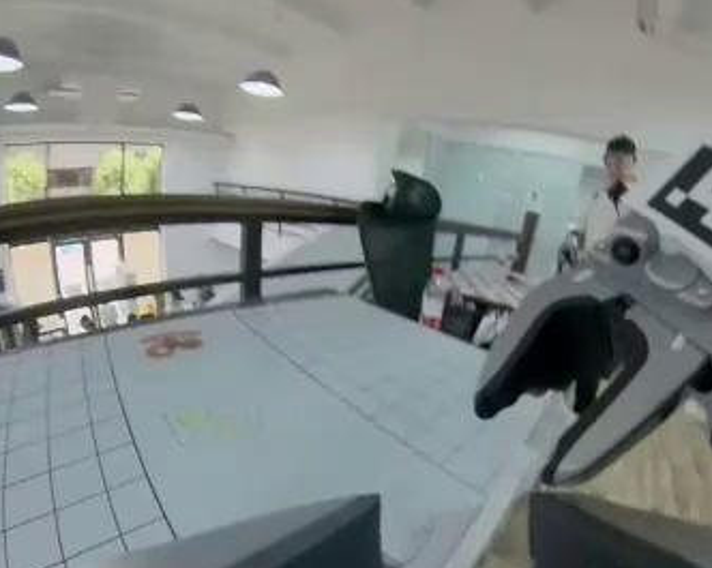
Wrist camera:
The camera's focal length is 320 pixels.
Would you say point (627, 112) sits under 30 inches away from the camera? No.
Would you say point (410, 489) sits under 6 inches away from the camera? No.
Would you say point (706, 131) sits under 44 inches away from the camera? No.
